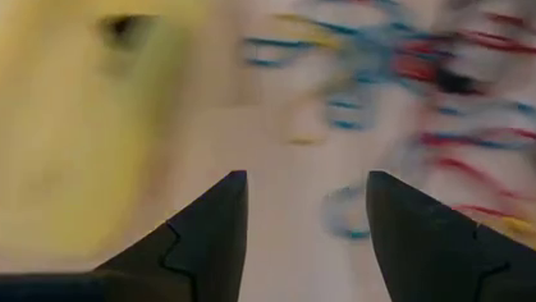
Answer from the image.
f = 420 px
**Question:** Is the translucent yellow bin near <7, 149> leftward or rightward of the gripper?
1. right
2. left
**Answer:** 2.

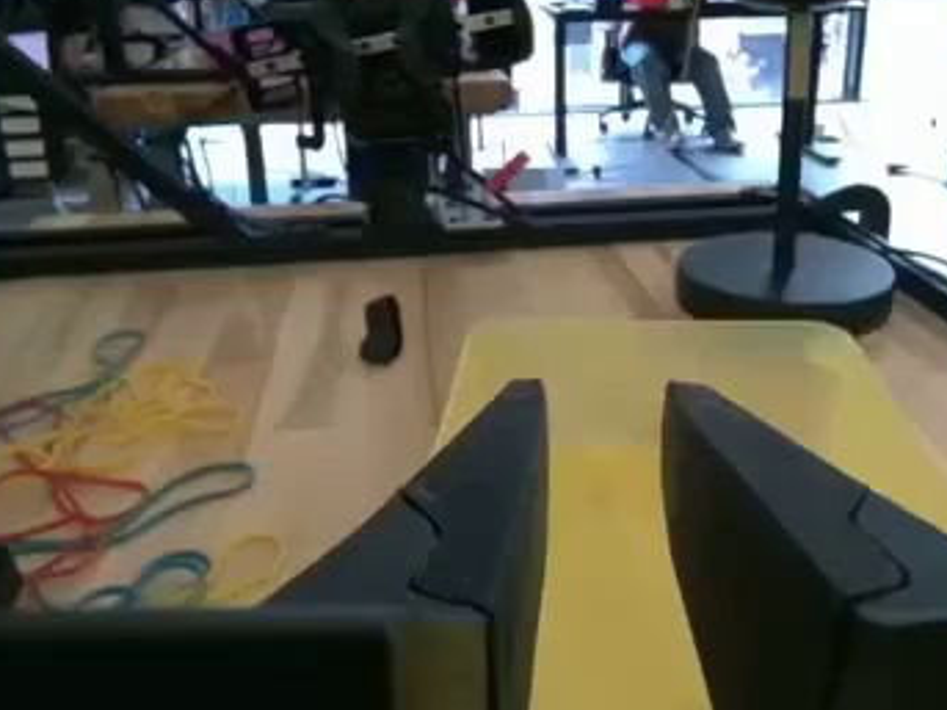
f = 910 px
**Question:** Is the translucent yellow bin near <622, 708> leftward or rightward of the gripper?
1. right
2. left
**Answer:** 1.

